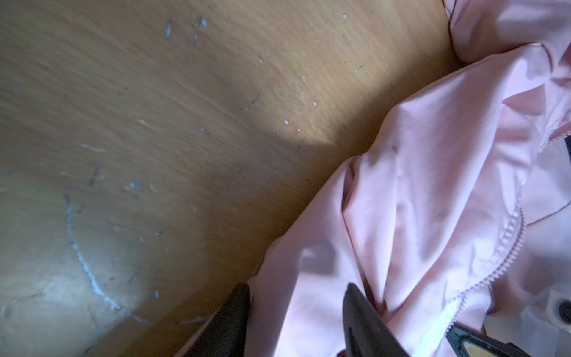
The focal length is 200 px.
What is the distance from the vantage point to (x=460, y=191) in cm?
12.0

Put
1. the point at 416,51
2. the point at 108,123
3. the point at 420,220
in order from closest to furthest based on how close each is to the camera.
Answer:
1. the point at 108,123
2. the point at 420,220
3. the point at 416,51

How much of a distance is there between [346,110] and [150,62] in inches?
4.84

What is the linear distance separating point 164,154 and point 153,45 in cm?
4.9

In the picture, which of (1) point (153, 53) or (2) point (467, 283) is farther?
(2) point (467, 283)

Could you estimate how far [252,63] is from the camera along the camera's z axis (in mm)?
118

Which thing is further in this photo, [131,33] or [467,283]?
[467,283]

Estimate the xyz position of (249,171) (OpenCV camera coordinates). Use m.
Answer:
(-0.027, -0.006, 0.123)

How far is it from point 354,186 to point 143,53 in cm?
12.3

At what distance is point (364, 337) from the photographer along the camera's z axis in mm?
65

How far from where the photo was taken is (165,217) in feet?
0.345

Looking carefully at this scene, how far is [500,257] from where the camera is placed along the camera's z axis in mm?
131

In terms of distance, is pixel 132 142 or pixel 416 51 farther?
pixel 416 51

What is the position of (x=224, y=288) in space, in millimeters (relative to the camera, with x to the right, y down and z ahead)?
(-43, 61, 123)

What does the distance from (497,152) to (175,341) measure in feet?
0.767

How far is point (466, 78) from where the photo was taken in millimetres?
145

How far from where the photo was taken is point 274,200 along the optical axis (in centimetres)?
13.3

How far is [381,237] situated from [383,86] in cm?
12.0

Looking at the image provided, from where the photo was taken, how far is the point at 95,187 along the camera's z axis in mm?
92

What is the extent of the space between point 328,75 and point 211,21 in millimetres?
78

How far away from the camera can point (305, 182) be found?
14.2 cm

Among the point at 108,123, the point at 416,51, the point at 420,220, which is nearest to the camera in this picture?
the point at 108,123

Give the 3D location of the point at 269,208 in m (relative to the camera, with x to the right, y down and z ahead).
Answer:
(-0.016, 0.016, 0.132)
